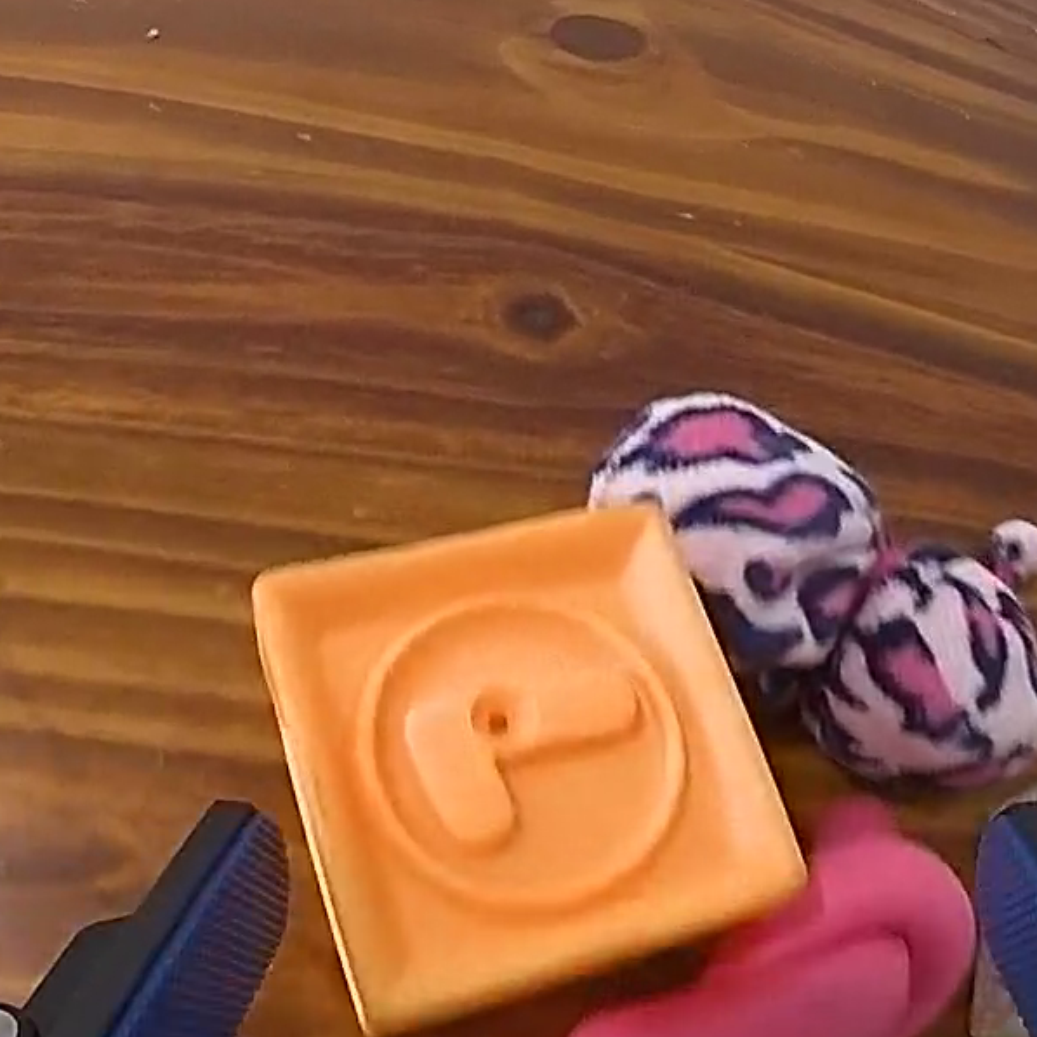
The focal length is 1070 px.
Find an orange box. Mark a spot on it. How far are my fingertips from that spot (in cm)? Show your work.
Where the fingertips would meet: pixel (629, 808), depth ≈ 13.1 cm
Orange box: pixel (521, 752), depth ≈ 12.0 cm
Forward = object depth - fingertip depth = 12.0 - 13.1 = -1.1 cm
Right of the fingertips ≈ -1.2 cm
Down from the fingertips ≈ -0.9 cm
Total distance = sqrt(forward^2 + right^2 + down^2) = sqrt((-1.1)^2 + (-1.2)^2 + (-0.9)^2) = 1.9 cm
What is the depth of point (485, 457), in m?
0.202
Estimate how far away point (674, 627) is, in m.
0.132
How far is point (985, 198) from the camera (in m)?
0.295
